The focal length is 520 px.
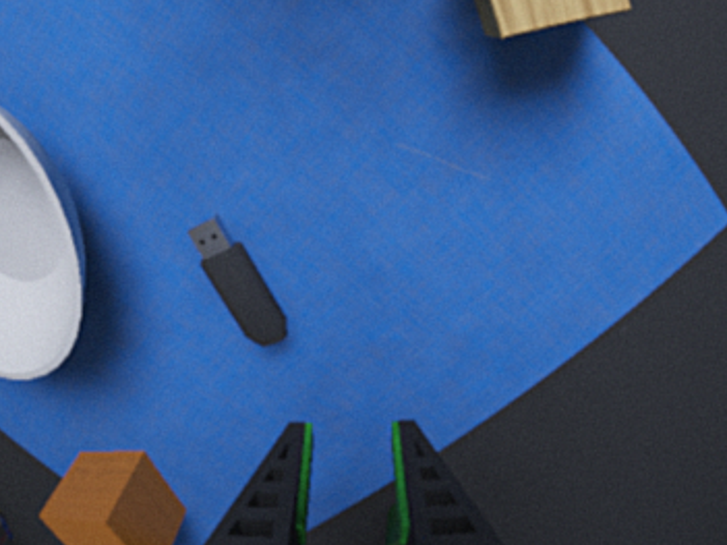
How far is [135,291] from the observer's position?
0.634 ft

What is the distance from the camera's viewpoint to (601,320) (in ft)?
0.58

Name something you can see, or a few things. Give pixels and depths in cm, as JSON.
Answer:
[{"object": "plug", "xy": [239, 282], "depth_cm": 17.5}, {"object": "cube", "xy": [117, 512], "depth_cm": 20.6}]

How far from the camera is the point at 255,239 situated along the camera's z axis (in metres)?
0.18

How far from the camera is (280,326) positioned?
0.600ft

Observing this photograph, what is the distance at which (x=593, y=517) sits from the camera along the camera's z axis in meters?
0.23

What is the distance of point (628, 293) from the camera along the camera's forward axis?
172 mm

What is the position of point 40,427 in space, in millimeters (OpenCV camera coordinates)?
(-182, 87, 245)

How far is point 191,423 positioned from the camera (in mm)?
225

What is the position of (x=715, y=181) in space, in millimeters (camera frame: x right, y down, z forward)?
(122, -32, 151)

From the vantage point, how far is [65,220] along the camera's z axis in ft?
0.46
